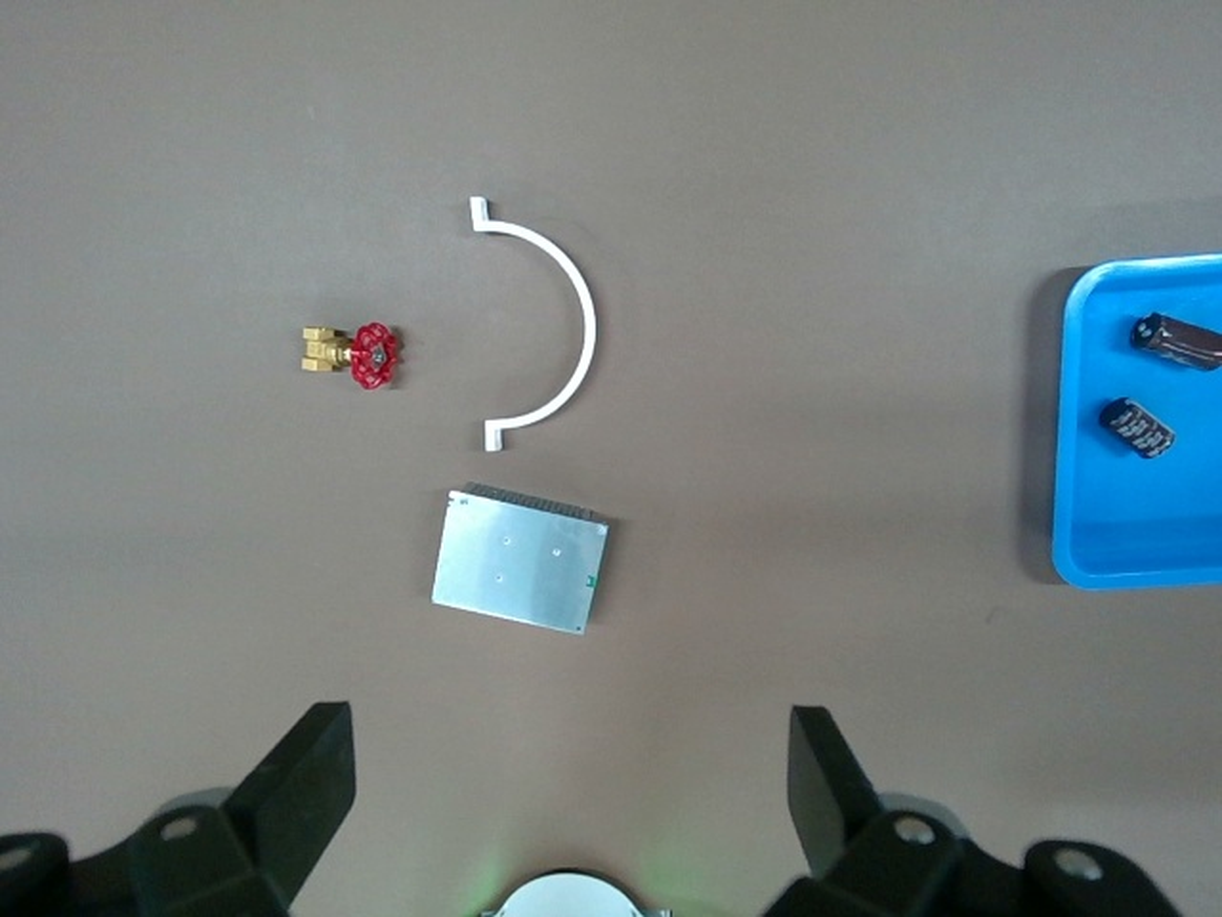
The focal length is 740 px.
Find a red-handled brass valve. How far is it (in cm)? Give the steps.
Position in the image: (371, 352)
Edge pixels: (304, 356), (398, 356)
Apparent span = 398 − 304 = 94 px
True span ≈ 7.4 cm
Depth = focal length × true span / apparent span = 740 × 7.4 / 94 = 58.3 cm
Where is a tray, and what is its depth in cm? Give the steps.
Position in the image: (1135, 520)
Edge pixels: (1137, 260), (1137, 585)
Apparent span = 585 − 260 = 325 px
True span ≈ 25.9 cm
Depth = focal length × true span / apparent span = 740 × 25.9 / 325 = 59.0 cm
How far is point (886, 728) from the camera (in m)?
0.669
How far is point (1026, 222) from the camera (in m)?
0.576
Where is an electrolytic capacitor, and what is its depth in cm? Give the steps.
Position in the image: (1127, 419)
Edge pixels: (1110, 406), (1165, 450)
Apparent span = √((1165 − 1110)² + (450 − 406)²) = 70 px
True span ≈ 5.5 cm
Depth = focal length × true span / apparent span = 740 × 5.5 / 70 = 58.1 cm
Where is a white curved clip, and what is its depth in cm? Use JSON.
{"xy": [493, 428], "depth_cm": 59.7}
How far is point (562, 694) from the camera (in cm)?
67.1
